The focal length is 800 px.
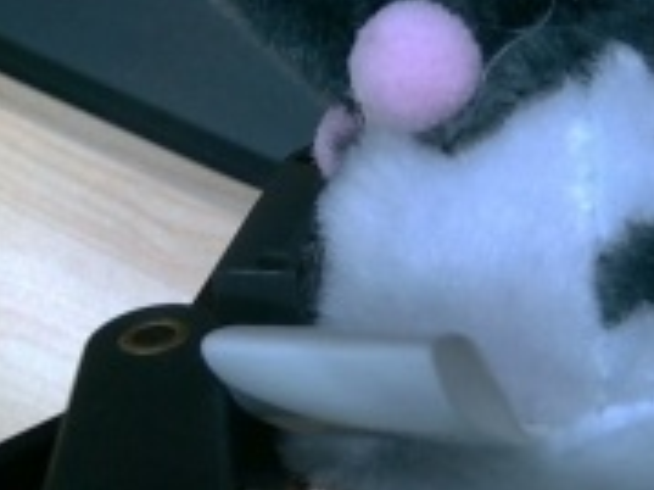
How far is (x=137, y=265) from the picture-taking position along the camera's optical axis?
1.012 feet

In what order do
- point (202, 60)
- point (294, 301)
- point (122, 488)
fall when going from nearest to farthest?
point (122, 488) → point (294, 301) → point (202, 60)

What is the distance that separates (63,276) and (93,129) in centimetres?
5.4

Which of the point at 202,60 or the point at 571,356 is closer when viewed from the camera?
the point at 571,356

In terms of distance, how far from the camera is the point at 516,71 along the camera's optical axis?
0.067m

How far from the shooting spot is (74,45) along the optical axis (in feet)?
1.012

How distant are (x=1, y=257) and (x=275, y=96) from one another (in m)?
0.116

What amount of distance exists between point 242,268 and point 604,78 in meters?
0.040

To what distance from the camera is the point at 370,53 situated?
0.068m

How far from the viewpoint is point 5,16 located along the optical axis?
0.313 meters

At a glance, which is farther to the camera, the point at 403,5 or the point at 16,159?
the point at 16,159

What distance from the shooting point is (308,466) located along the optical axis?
0.079m

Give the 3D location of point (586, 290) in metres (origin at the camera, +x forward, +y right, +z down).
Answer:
(0.064, 0.022, 0.004)

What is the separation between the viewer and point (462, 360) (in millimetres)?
64

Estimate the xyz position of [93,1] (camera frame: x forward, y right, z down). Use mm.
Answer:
(306, -85, -90)

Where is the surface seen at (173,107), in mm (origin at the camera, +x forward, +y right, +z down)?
(303, -55, -51)

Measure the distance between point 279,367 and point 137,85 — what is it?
0.828 feet

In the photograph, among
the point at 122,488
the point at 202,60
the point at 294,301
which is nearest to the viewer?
the point at 122,488

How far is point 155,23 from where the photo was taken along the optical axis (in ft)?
0.992

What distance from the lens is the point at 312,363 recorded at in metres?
0.069
